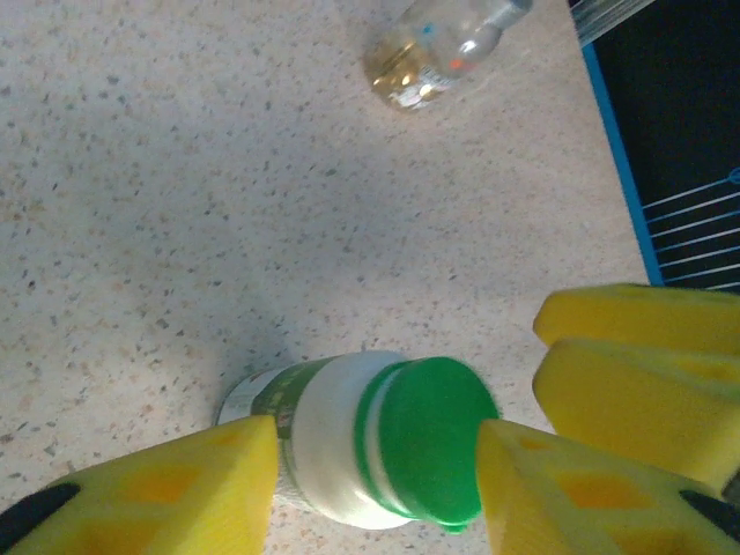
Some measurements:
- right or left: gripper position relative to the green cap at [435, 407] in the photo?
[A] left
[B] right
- A
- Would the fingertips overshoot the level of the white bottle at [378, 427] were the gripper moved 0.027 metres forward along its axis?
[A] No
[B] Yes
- B
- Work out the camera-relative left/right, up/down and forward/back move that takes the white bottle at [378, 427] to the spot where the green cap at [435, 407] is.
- Right by 0.014 metres, up by 0.004 metres, forward by 0.002 metres.
